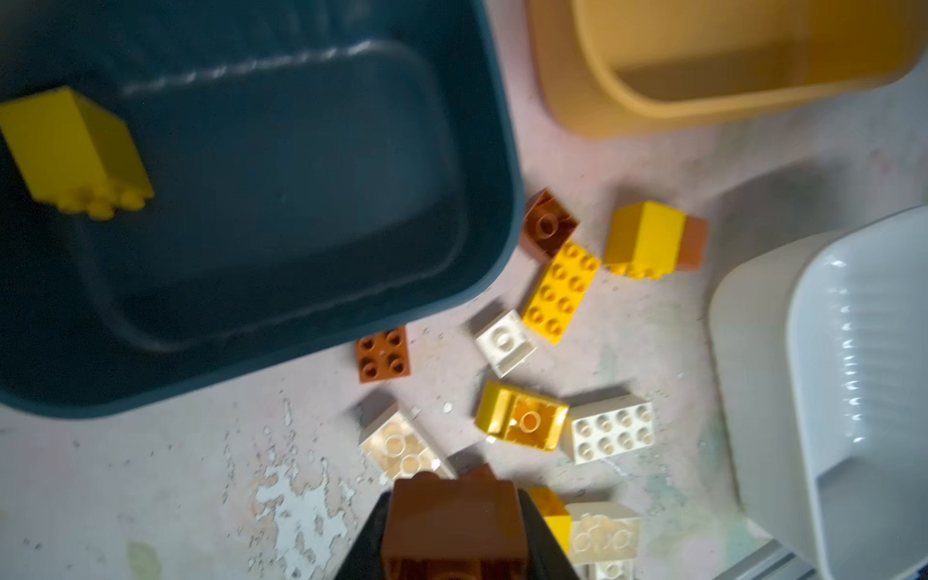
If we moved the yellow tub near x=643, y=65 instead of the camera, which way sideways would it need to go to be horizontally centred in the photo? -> left
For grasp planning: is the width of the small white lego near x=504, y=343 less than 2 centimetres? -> no
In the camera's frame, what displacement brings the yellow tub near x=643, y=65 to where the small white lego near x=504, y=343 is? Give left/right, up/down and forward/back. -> 9.9 centimetres left, 18.4 centimetres down, 0.4 centimetres back
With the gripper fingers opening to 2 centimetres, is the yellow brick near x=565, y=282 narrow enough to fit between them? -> no
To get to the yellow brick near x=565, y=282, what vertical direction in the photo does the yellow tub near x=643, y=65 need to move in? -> down
